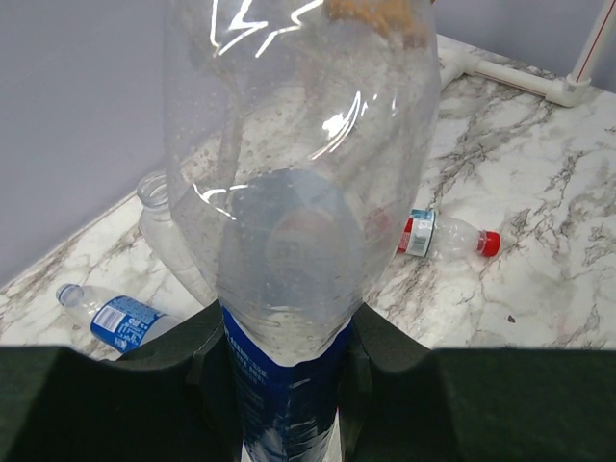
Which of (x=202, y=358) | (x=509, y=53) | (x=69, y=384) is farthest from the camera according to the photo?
(x=509, y=53)

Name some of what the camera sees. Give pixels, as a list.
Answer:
- held bottle (299, 192)
- wide clear bottle (159, 217)

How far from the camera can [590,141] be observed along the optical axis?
0.57 m

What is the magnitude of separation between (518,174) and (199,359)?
0.59 meters

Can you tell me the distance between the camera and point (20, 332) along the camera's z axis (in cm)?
53.2

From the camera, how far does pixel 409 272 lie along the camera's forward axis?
1.621ft

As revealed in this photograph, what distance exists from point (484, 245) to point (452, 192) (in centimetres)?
11.0

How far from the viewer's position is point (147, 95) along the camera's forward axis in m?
0.59

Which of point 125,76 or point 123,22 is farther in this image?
point 125,76

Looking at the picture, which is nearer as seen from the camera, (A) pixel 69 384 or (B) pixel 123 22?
(A) pixel 69 384

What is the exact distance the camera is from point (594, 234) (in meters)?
0.49

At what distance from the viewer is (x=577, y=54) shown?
0.67m

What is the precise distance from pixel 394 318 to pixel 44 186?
1.777ft

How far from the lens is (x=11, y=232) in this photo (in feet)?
1.85

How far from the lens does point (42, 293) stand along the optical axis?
0.57 meters

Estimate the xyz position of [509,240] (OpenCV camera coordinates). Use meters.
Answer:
(0.264, 0.006, 0.499)

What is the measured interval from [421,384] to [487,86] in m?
0.76

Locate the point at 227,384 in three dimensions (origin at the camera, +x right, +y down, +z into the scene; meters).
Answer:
(-0.022, 0.039, 0.098)
